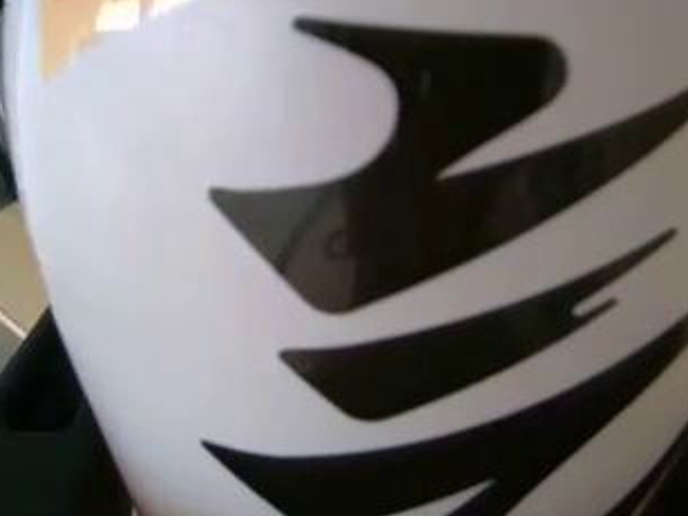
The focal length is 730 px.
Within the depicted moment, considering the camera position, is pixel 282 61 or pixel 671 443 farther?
pixel 671 443

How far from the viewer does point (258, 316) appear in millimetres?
56

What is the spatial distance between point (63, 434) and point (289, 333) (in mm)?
37

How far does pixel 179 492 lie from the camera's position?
0.071 meters

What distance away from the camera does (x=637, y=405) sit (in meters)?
0.064

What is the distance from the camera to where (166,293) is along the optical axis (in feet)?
0.189

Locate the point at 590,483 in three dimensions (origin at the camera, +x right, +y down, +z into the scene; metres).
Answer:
(0.022, 0.020, 0.068)

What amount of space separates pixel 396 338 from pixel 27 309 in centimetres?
71.1

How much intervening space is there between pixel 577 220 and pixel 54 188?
41 millimetres

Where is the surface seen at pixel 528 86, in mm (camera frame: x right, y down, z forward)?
(12, -11, 49)

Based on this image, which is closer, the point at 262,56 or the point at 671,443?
the point at 262,56

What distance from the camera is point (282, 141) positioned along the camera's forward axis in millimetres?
50

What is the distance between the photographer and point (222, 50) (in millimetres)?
48

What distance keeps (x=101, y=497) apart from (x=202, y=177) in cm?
4.4

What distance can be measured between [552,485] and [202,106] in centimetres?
4.5

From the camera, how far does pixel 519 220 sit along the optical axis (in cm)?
5.3

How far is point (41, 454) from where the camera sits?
76 millimetres

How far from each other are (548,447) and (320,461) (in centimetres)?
1.9

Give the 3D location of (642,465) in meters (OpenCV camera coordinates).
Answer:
(0.027, 0.019, 0.070)

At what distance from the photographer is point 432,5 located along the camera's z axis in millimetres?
46
